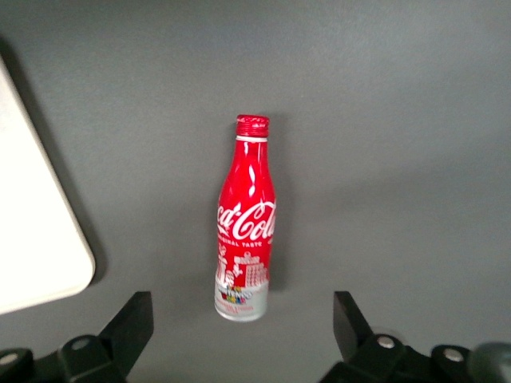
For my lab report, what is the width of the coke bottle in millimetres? 50 millimeters or so.
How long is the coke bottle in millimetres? It's about 185 millimeters long.
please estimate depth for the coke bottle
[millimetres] 254 millimeters, roughly.
